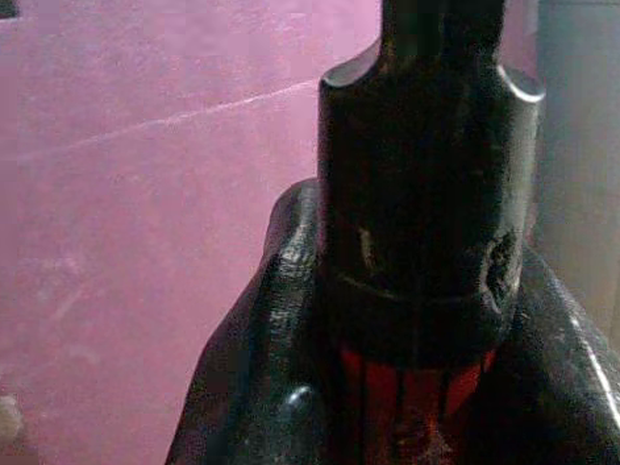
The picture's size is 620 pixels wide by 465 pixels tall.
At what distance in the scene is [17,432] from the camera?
34.7 centimetres

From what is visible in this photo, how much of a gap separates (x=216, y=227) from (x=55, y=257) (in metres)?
0.097

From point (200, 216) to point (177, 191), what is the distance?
0.080 feet

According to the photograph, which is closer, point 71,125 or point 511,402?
point 511,402

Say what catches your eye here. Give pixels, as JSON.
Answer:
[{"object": "red band", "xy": [404, 434]}]

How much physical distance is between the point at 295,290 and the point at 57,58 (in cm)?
27.4

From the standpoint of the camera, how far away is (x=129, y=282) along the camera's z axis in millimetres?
348

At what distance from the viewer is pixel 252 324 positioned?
62 millimetres

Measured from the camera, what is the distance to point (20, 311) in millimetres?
319

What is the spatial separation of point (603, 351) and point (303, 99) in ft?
1.117

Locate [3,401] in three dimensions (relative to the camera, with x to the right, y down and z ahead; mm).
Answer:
(-178, 97, 335)

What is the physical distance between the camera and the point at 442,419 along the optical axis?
6.2 centimetres

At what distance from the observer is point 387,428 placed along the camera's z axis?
0.209ft

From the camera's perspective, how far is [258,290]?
0.066m

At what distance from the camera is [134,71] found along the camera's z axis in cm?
30.9

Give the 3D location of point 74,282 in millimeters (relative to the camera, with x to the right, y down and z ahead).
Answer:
(-137, 29, 329)

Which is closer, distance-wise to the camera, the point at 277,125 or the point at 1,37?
the point at 1,37

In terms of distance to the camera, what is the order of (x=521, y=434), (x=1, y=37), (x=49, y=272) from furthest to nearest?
1. (x=49, y=272)
2. (x=1, y=37)
3. (x=521, y=434)
